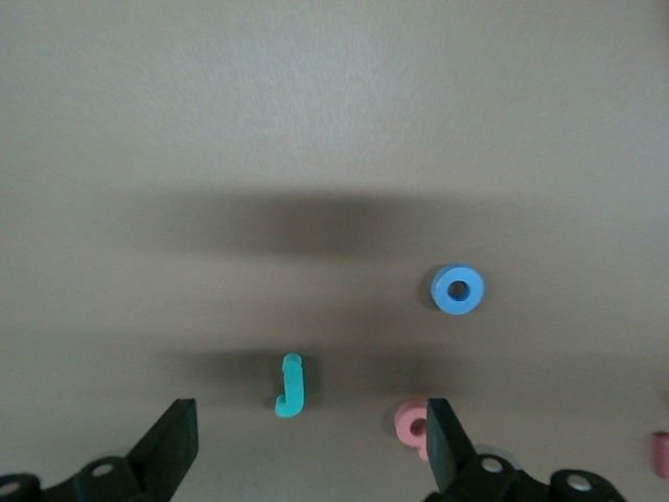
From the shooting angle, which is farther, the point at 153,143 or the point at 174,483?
the point at 153,143

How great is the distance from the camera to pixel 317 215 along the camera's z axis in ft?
0.64

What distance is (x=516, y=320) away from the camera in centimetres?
21.4

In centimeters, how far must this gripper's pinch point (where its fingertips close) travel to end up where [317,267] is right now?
6.7

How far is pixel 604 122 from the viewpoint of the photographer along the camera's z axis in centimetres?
19.1

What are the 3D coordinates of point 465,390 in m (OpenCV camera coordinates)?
(0.071, 0.075, 0.223)

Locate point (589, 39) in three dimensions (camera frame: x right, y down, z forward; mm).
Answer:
(113, -98, 181)

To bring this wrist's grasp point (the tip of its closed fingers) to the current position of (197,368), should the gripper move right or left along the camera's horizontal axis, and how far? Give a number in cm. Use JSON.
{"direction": "left", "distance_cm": 6.3}

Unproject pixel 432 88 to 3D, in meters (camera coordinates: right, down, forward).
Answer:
(0.043, -0.076, 0.183)

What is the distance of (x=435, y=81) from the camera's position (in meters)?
0.18

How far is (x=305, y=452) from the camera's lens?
22.7cm

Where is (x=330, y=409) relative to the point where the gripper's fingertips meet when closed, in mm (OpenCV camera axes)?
(7, 22, 57)

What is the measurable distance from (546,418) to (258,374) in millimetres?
166

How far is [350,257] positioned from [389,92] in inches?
3.09

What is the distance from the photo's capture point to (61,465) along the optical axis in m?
0.22

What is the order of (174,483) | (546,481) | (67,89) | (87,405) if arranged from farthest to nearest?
(546,481), (87,405), (67,89), (174,483)

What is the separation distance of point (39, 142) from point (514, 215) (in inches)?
8.81

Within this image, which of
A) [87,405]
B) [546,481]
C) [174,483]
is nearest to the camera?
[174,483]

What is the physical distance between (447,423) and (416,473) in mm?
130

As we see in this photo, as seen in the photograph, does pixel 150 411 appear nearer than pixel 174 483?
No

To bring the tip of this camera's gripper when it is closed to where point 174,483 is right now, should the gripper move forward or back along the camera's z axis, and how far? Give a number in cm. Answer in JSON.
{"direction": "back", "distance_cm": 3.4}

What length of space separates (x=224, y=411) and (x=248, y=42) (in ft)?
0.60

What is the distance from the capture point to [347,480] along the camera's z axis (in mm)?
234

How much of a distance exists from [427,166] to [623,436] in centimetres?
20.1

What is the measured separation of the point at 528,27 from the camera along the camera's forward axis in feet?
0.59

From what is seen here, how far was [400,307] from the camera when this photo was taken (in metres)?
0.21

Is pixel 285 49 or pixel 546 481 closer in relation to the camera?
pixel 285 49
